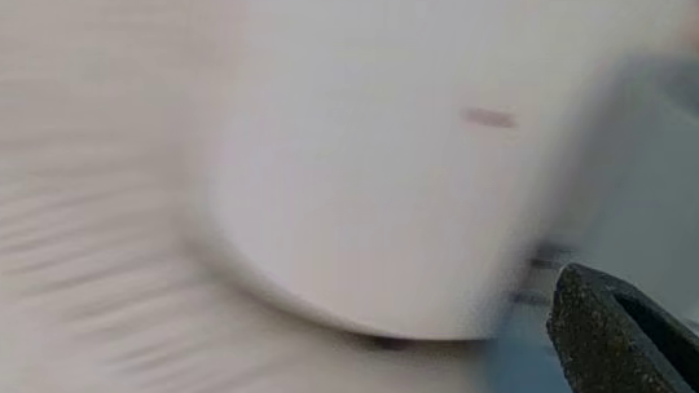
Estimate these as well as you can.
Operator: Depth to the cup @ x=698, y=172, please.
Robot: 35.5 centimetres.
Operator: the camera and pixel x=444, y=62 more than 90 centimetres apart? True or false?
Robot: False.
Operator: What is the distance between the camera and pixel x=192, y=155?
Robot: 55.8 centimetres.
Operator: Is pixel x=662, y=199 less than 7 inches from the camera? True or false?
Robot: False.
